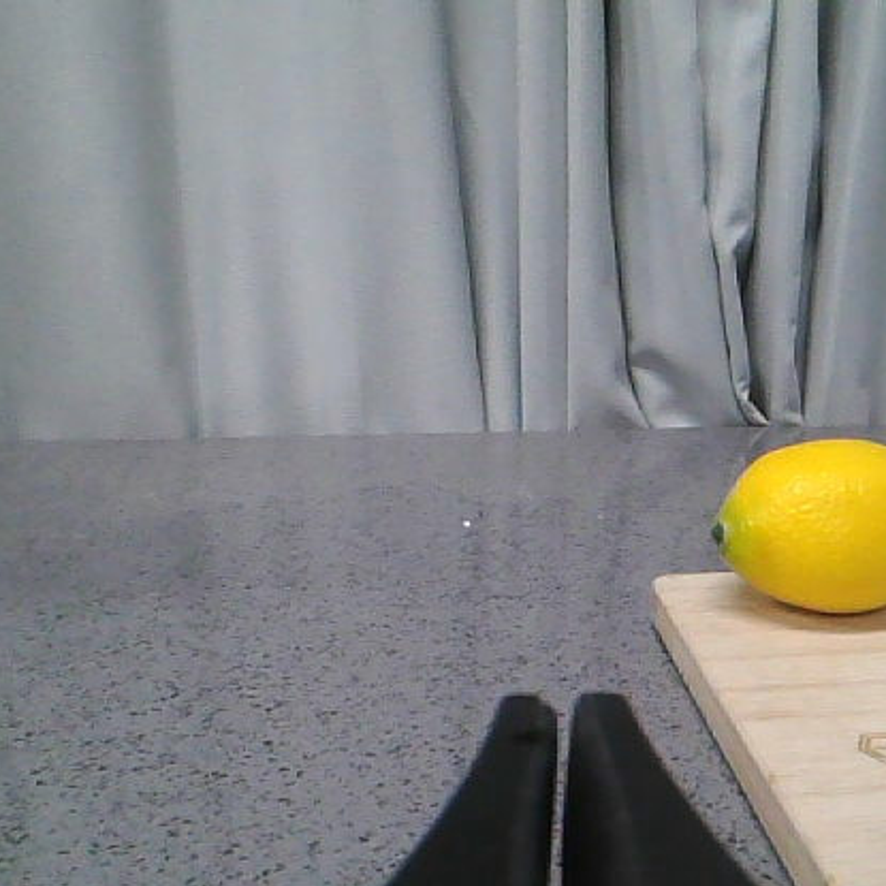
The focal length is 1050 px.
Tell me which way, left or right, the TCP should go for the lemon. Answer: Right.
How far is it, along the gripper's heading, from the fingertips to the lemon? Roughly is fine. Spell it out. Answer: Twenty-four centimetres.
